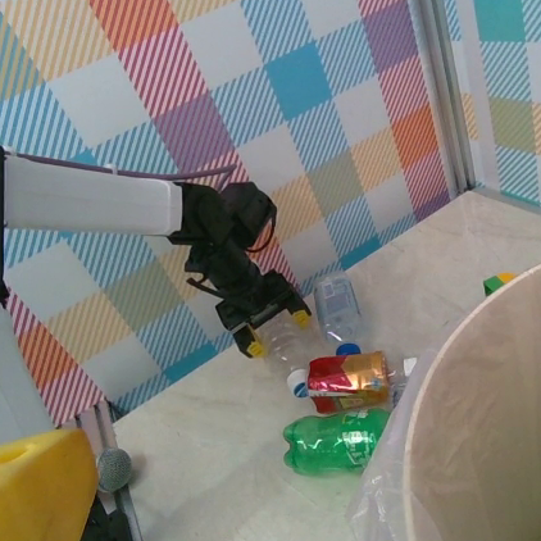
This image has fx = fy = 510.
(1) Going 60 centimetres along the direction the fingers point: short of the green bottle at x=335, y=440 still?
Solution: no
